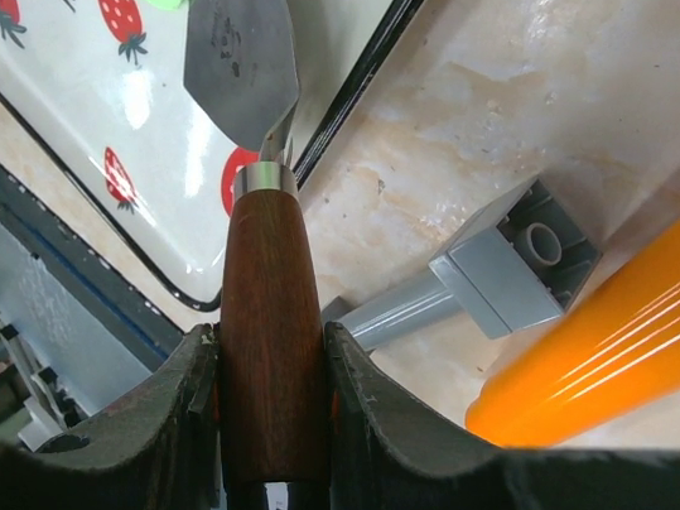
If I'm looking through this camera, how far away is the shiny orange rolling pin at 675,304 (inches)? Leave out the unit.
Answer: 5.3
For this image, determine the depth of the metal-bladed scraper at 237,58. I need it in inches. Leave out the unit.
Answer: 7.8
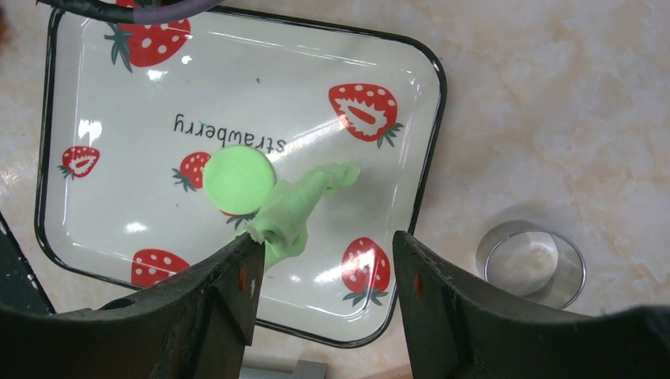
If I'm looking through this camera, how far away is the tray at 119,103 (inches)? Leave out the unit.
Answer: 12.5
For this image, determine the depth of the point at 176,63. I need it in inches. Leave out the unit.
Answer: 12.0
